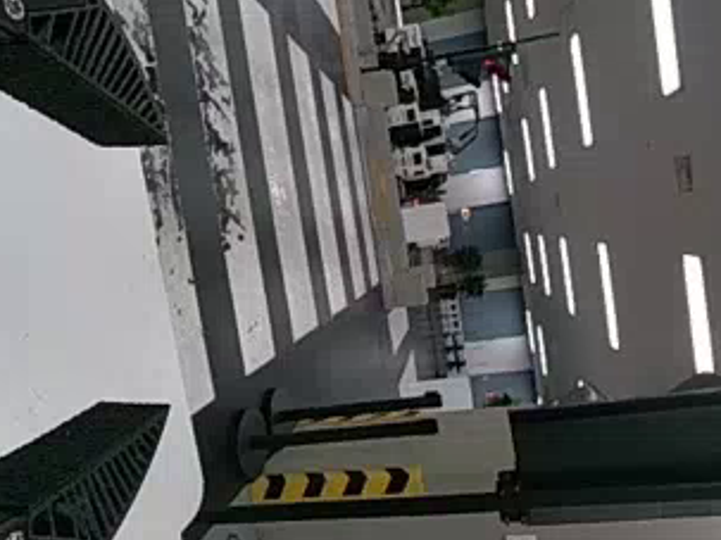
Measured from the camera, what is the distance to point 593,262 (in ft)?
21.78

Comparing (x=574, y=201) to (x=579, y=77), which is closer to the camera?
(x=579, y=77)

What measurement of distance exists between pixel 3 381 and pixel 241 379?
6.961 feet

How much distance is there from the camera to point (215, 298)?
231.7 centimetres

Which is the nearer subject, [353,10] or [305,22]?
[305,22]

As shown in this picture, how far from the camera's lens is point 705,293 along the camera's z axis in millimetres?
3617

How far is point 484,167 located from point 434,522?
1267.9 centimetres

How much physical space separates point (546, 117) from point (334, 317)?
5.66 meters

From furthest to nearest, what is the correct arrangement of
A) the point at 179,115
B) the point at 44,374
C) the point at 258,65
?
the point at 258,65
the point at 179,115
the point at 44,374

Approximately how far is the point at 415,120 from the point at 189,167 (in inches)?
293.41

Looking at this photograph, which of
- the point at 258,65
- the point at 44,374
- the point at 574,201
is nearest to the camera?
the point at 44,374

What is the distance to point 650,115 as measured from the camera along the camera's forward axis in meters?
4.14

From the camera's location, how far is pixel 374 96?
6682 millimetres

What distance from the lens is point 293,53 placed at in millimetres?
4122

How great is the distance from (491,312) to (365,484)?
12300 mm

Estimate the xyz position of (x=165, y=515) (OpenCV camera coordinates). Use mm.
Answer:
(-216, 272, 565)

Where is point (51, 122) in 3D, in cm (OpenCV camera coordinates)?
(-29.4, -14.0, 48.3)

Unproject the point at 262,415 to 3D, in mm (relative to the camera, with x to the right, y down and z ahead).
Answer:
(-501, 746, 2640)

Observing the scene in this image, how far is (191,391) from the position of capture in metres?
2.02

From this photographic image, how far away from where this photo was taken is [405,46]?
8.73 m

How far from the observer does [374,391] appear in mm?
5388

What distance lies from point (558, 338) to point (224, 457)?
8.84m

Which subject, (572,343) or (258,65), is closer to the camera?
(258,65)
